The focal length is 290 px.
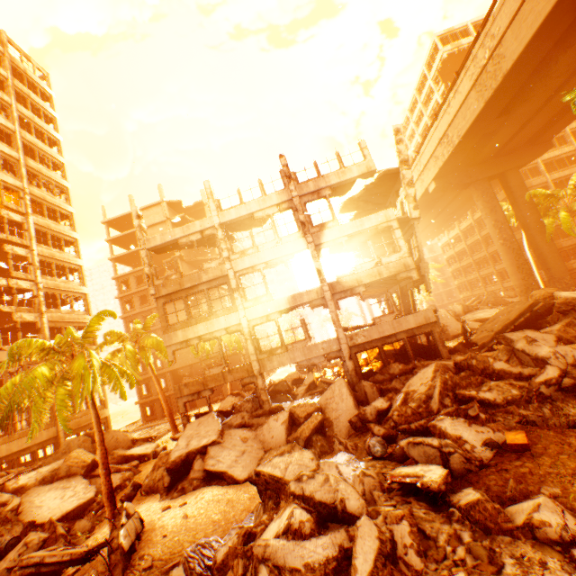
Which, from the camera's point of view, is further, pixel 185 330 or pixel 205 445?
pixel 185 330

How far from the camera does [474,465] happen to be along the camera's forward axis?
21.0 feet

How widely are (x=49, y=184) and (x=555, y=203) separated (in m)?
50.6

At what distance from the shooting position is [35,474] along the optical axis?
15625 mm

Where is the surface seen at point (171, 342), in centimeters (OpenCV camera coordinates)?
(-686, 321, 1695)

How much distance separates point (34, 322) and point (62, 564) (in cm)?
2048

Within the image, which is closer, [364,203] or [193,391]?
[193,391]

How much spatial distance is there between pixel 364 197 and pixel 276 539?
19359 mm

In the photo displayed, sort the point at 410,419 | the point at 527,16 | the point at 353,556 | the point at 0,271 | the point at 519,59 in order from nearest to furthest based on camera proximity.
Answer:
the point at 353,556, the point at 410,419, the point at 527,16, the point at 519,59, the point at 0,271

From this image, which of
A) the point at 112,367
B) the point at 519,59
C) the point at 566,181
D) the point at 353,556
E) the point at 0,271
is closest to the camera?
the point at 353,556

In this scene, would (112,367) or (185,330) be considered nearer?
(112,367)

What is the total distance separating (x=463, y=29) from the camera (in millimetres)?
43625

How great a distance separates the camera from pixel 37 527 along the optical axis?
41.1ft

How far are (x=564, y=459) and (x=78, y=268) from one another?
35.7 meters

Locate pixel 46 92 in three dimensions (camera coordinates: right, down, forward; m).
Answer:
(-27.16, -22.00, 32.38)

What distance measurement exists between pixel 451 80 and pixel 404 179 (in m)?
49.5

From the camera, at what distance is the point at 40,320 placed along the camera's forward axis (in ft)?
76.5

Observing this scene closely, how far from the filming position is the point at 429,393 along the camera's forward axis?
34.0ft

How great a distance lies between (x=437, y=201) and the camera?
36094 mm

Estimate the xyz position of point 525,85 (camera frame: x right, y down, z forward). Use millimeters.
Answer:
(16276, -13867, 19766)

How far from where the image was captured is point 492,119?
21266 mm

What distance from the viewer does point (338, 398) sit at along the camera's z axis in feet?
44.6

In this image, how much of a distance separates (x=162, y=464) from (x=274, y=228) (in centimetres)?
1403
